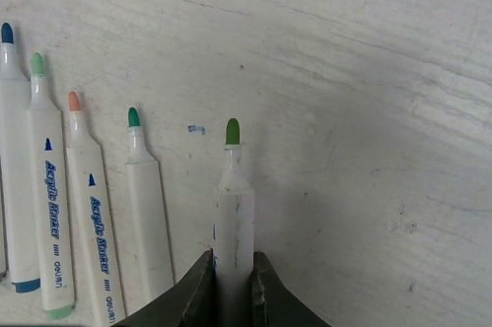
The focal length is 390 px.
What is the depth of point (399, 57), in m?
0.119
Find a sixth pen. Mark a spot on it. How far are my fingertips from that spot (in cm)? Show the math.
Where the fingertips would meet: at (235, 261), depth ≈ 14.9 cm
Sixth pen: at (235, 188), depth ≈ 11.8 cm
Ahead = object depth - fingertip depth = 11.8 - 14.9 = -3.1 cm
Right of the fingertips ≈ 0.1 cm
Down from the fingertips ≈ -2.6 cm
Straight-line distance = sqrt(ahead^2 + right^2 + down^2) = sqrt((-3.1)^2 + 0.1^2 + (-2.6)^2) = 4.0 cm
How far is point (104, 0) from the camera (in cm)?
13.8
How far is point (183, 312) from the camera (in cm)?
8.8
